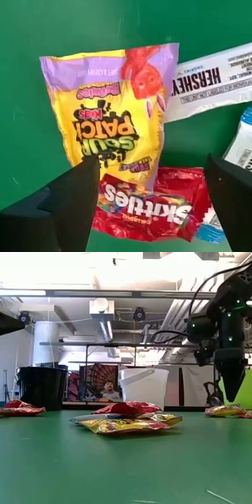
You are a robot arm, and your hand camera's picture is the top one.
<question>Up or down in my own frame, to aim at the yellow packet located at [111, 126]?</question>
<answer>Direction: up.</answer>
<question>how much left or right till im lined up with the yellow packet located at [111, 126]</question>
<answer>Estimate: 0.022 m to the left.</answer>
<question>Q: how far are the fingertips from the red packet located at [151, 206]?</question>
<answer>Approximately 0.048 m.</answer>
<question>How far past the fingertips, in the pointing direction, is the yellow packet located at [111, 126]?</question>
<answer>About 0.018 m along the axis.</answer>
